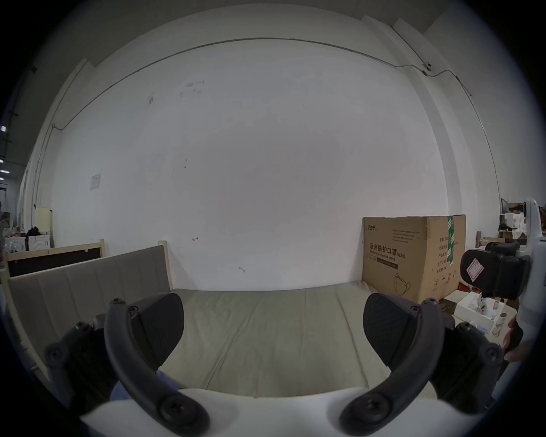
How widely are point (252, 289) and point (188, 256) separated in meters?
0.53

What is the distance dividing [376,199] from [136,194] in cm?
200.5

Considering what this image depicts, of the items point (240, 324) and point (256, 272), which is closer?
point (240, 324)

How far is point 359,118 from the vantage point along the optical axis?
1120 mm

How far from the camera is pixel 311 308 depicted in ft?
2.61

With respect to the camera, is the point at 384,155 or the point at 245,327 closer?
the point at 245,327

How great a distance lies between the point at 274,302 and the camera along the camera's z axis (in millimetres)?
894

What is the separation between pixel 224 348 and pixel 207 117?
1.51 metres

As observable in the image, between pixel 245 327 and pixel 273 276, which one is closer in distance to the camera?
pixel 245 327

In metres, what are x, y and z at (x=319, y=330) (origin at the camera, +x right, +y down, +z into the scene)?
(0.207, 0.494, 0.593)

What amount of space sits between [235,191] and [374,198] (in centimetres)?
107.8

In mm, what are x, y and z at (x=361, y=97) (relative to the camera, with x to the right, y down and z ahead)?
(840, -1167, 1110)

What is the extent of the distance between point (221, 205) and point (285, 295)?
750mm

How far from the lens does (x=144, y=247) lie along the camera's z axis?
105.6cm

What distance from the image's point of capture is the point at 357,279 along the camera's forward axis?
1124 millimetres

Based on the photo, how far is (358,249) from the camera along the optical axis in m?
1.13

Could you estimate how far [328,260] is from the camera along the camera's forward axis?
1115 mm

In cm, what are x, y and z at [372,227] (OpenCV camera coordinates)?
(70.7, 5.8, 101.4)

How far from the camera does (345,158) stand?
112.4 cm

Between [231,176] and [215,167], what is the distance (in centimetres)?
14.8

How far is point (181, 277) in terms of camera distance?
3.504 feet
